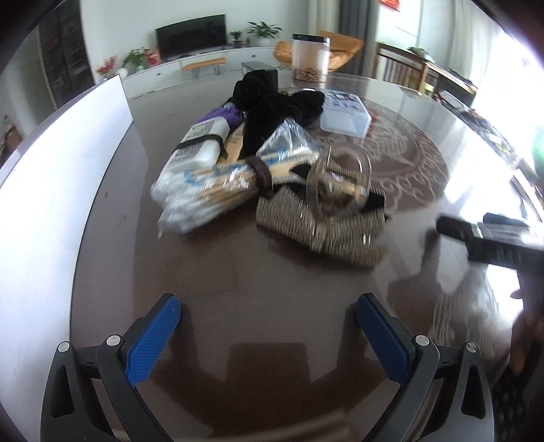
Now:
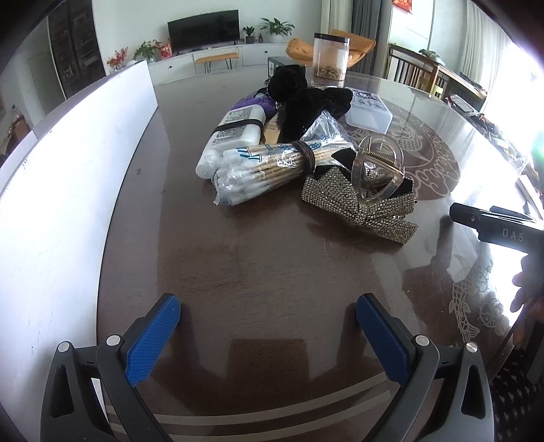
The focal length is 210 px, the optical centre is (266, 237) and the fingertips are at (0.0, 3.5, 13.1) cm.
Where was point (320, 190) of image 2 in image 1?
[273, 213]
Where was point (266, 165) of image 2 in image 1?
[211, 190]
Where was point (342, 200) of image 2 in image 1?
[297, 224]
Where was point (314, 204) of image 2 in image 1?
[269, 228]
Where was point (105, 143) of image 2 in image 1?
[72, 170]
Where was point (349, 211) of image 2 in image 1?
[306, 236]
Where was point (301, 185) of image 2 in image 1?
[255, 207]
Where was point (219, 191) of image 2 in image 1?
[164, 221]
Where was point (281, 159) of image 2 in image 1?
[229, 181]
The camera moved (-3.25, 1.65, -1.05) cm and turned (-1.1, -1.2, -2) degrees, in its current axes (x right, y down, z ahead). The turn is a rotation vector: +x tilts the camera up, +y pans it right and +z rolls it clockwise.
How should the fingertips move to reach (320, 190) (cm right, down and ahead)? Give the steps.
In image 1: (273, 213)
Lens distortion: small
With the camera's turn undone = (273, 213) rotated by (1.1, 1.2, 2) degrees = (278, 209)
Disparity in x = 278 - 320 = -42 px
Pixels from centre = 278 - 266 = 12 px
Depth = (focal length * move right - pixels from centre * move ahead) / disparity = (210 * (-3.25) - 12 * (-1.05)) / (-42) = (-682.5 - (-12.6)) / (-42) = -669.9 / (-42) = 15.9 cm
Right of the camera: about 4.2 cm
Down from the camera: about -3.7 cm
Offset = (right, down, depth) - fingertips = (4.2, -3.7, 15.9) - (0.0, 3.5, 13.1) = (4.2, -7.2, 2.8) cm
If I closed now, would that point be between the fingertips? no
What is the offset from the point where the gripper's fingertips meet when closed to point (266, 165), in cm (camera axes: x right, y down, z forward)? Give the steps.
In image 1: (211, 190)
Lens distortion: small
With the camera's turn undone = (211, 190) rotated by (1.1, 1.2, 2) degrees = (217, 184)
Disparity in x = 217 - 266 = -49 px
Pixels from centre = 217 - 266 = -49 px
Depth = (focal length * move right - pixels from centre * move ahead) / disparity = (210 * (-3.25) - (-49) * (-1.05)) / (-49) = (-682.5 - 51.45) / (-49) = -733.95 / (-49) = 15.0 cm
Right of the camera: about 0.0 cm
Down from the camera: about -5.4 cm
Offset = (right, down, depth) - fingertips = (0.0, -5.4, 15.0) - (0.0, 3.5, 13.1) = (0.0, -8.9, 1.9) cm
If I closed now, would that point be between the fingertips? no
